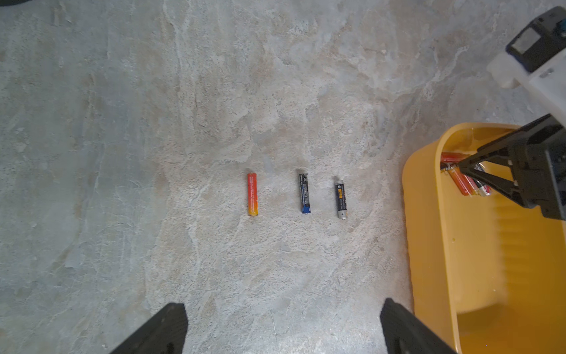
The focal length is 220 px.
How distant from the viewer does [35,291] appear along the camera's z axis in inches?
7.60

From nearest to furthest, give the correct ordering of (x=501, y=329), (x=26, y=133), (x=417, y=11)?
(x=26, y=133)
(x=501, y=329)
(x=417, y=11)

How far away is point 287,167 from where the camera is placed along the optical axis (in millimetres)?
253

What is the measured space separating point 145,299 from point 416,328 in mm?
226

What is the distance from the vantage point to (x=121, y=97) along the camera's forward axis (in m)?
0.229

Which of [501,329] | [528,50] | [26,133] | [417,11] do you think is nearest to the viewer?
[528,50]

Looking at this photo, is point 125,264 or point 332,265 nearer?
point 125,264

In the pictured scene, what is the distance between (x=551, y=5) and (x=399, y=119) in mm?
374

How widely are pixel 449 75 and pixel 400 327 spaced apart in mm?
359

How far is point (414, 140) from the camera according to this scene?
29.1 centimetres

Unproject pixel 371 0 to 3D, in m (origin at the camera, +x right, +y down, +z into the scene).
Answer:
(0.120, -0.223, 0.305)

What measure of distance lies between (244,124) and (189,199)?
9.5 cm

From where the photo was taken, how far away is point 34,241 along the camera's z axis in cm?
19.8

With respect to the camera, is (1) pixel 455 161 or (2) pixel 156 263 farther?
(1) pixel 455 161

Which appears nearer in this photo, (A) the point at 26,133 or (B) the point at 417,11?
(A) the point at 26,133

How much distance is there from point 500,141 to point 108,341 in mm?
418

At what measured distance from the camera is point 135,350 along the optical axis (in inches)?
2.57

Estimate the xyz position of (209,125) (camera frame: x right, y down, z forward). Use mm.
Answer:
(-79, -51, 242)

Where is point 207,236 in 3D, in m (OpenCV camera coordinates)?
(-0.076, 0.057, 0.226)

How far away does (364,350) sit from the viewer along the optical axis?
24.0 cm

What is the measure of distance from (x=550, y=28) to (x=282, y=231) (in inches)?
10.77

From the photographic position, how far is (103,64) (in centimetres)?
23.0

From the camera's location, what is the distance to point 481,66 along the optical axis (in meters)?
0.329
